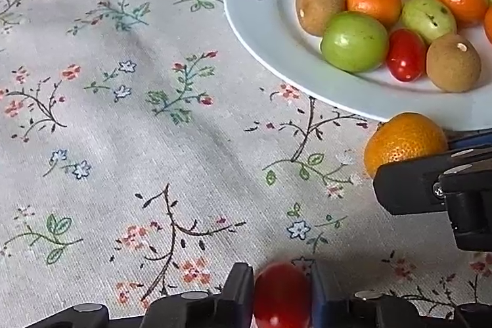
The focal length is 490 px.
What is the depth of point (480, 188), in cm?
9.6
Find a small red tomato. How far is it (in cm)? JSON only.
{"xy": [283, 288], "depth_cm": 14.4}
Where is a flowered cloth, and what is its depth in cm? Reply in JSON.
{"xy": [60, 131], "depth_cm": 21.4}
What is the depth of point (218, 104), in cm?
22.9
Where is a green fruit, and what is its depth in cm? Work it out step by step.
Pixel: (356, 39)
Endpoints: (324, 31), (385, 54)
Span in pixels = √((385 - 324)² + (54 - 31)²) = 65 px
True span ≈ 3.1 cm
Distance from the camera = focal length · true span / span in pixels = 490 · 3.1 / 65 = 23.4 cm
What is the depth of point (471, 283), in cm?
17.5
